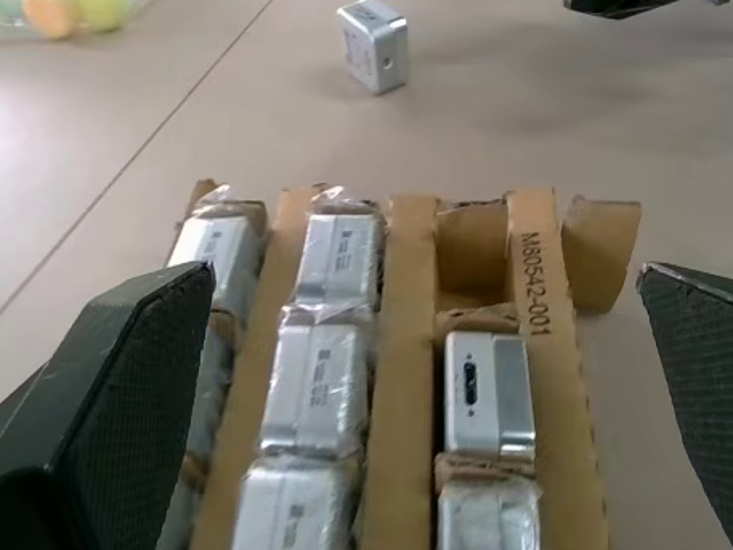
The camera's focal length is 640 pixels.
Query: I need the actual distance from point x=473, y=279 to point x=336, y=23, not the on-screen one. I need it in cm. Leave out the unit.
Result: 24
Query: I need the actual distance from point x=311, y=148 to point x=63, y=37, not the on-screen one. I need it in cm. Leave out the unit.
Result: 23
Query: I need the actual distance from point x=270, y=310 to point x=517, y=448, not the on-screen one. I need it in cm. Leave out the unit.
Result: 9
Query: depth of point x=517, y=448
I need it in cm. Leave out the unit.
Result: 16
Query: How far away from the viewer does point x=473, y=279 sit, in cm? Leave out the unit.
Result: 24
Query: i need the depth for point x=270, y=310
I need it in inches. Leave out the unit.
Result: 8
